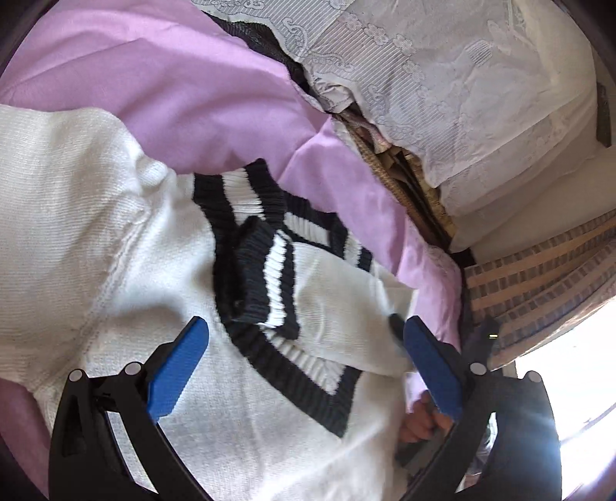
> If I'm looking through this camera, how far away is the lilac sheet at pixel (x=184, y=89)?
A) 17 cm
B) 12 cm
A)
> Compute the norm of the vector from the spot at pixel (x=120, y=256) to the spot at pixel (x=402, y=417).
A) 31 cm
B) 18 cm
A)
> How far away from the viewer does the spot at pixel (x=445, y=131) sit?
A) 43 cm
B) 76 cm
A)
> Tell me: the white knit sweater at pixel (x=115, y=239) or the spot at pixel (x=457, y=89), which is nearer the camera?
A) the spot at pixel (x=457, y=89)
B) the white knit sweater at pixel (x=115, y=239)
B)
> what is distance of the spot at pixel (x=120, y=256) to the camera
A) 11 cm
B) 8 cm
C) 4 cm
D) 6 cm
B)
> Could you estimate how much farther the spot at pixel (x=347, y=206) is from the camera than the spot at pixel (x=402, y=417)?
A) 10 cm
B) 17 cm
A)
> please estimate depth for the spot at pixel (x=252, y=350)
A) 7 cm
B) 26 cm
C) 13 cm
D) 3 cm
C)
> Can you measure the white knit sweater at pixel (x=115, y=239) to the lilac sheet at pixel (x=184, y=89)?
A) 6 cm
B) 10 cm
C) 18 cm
C)
